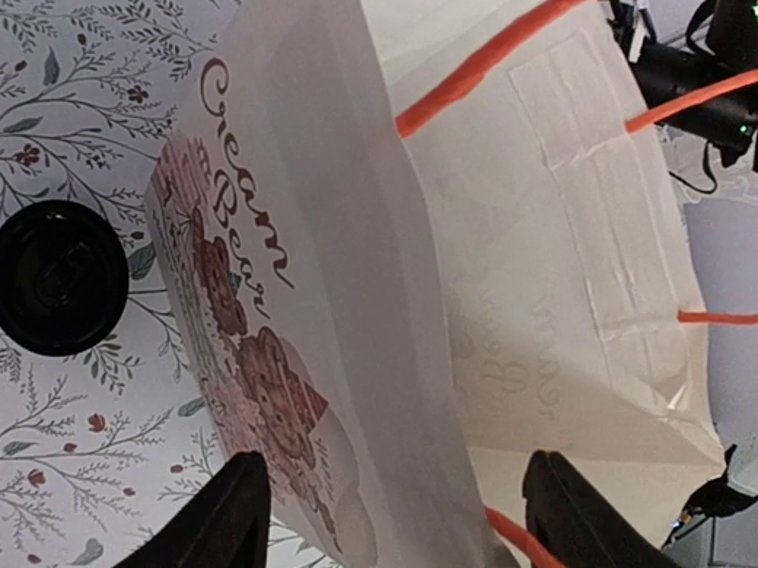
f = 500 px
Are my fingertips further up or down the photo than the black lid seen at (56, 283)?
down

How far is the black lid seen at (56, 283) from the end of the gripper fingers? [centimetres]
25.6 cm

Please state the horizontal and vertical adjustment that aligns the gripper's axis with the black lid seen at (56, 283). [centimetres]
20.4 cm left, 5.0 cm down

